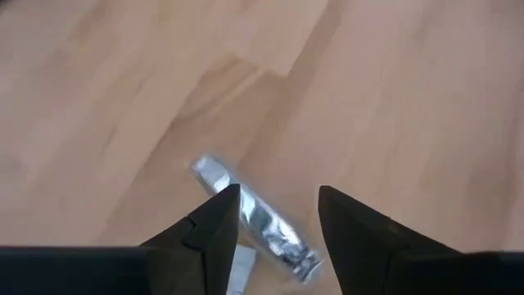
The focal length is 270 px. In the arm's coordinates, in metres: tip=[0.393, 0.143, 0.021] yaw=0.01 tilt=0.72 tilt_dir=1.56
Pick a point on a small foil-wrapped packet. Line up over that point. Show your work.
Small foil-wrapped packet: pixel (254, 217)
Going straight down, the gripper lands at: (278, 206)
Offset right in the picture: about -0.013 m
Offset up in the picture: about -0.007 m
Picture right, in the arm's axes = (cos(yaw), sin(yaw)) = (cos(0.01), sin(0.01)) = (1.000, 0.010)
Picture up, in the arm's axes = (-sin(yaw), cos(yaw)) = (-0.010, 1.000)
Move = offset right * picture right + offset up * picture up = -0.013 * (1.000, 0.010) + (-0.007) * (-0.010, 1.000) = (-0.013, -0.007) m
Goal = tip + move = (0.393, 0.143) + (-0.013, -0.007) = (0.380, 0.136) m
Length of the move = sqrt((-0.013)^2 + (-0.007)^2) = 0.015 m
Lined up before the move (within 0.02 m)? 0.015 < 0.02, so yes
